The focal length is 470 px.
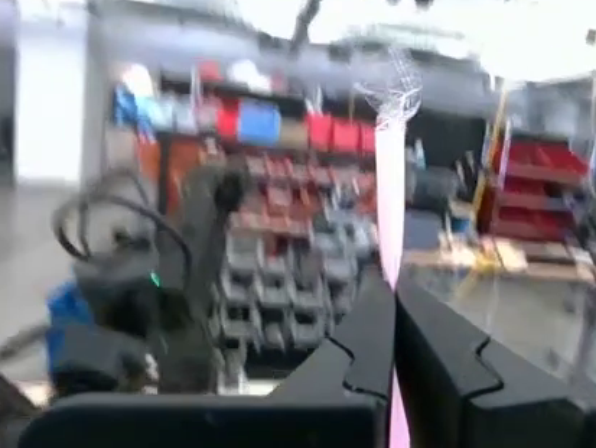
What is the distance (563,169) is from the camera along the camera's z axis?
4.71 m

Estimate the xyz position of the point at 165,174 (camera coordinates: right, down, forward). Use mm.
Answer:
(-689, -263, 2523)

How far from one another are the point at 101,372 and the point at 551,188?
17.172 feet

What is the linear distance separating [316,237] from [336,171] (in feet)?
1.06

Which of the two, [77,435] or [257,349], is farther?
[257,349]

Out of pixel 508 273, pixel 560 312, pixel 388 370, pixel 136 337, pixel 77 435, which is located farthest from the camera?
pixel 560 312

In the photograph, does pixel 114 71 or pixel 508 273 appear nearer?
pixel 508 273

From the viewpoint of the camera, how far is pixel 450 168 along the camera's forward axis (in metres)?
4.77

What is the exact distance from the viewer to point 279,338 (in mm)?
2237

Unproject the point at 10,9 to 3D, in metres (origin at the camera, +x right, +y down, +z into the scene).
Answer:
(-2.851, -2.144, 4.880)

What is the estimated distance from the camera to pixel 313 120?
2.14 metres

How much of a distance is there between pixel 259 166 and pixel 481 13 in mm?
2964

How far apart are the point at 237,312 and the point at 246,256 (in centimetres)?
26.8

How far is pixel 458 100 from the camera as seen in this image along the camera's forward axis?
15.832 ft

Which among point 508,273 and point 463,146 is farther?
point 463,146

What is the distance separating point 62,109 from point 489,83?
451.9 centimetres

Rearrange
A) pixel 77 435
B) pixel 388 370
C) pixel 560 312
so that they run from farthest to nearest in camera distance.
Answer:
pixel 560 312 → pixel 388 370 → pixel 77 435

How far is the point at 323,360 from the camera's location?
67 mm

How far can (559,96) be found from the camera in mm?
4800

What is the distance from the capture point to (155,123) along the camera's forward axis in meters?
2.53

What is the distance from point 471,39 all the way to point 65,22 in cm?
413.5

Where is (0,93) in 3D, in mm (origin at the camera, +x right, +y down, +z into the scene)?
(-3005, -1332, 4995)

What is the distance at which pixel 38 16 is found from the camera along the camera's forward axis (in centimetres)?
494.3
